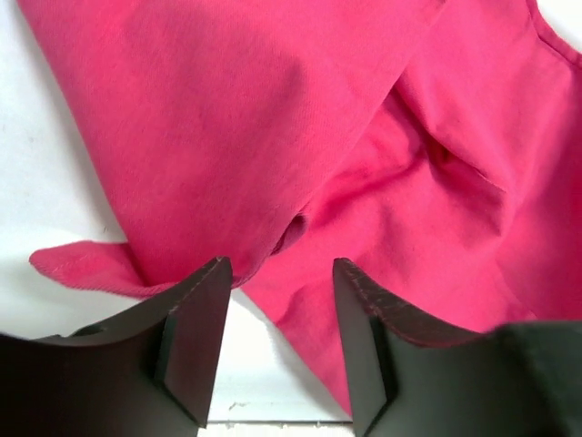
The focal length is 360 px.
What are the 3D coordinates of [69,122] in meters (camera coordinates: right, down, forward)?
(-0.130, -0.059, 0.205)

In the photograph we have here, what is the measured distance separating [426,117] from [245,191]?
6.66 inches

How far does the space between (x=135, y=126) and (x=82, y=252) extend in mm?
77

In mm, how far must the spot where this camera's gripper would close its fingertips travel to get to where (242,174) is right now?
74

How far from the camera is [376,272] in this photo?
0.26m

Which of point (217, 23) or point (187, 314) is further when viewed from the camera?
point (217, 23)

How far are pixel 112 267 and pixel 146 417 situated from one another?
0.477 ft

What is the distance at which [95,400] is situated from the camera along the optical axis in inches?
2.16

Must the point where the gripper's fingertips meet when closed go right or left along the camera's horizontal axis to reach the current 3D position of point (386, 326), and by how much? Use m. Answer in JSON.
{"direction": "right", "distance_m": 0.025}

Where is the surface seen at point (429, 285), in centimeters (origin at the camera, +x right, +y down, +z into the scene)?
(10.3, 4.7, 26.8)

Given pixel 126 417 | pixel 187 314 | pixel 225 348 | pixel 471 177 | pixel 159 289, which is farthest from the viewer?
pixel 471 177

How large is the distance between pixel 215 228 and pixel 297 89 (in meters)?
0.09

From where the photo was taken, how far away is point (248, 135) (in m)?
0.20

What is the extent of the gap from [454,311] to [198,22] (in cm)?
30.9

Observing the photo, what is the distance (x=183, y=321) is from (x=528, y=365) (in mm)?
74

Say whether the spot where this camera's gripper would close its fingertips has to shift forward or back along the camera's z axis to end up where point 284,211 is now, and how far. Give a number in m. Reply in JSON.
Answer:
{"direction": "forward", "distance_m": 0.044}

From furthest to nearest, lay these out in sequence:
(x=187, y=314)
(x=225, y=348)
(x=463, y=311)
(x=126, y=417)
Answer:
(x=463, y=311) > (x=225, y=348) > (x=187, y=314) > (x=126, y=417)

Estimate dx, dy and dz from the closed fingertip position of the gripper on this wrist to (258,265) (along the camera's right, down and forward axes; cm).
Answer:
(-1.3, 0.6, 4.1)

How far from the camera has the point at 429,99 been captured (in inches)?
11.49

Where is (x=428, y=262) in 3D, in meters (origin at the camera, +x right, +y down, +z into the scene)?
(0.102, 0.029, 0.267)

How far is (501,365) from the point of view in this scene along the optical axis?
34 millimetres

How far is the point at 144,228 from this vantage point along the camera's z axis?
0.664 feet

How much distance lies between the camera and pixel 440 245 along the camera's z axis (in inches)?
10.65

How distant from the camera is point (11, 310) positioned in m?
0.20

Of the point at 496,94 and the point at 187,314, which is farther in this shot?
the point at 496,94

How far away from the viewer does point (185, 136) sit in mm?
205

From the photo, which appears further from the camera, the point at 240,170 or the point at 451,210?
the point at 451,210
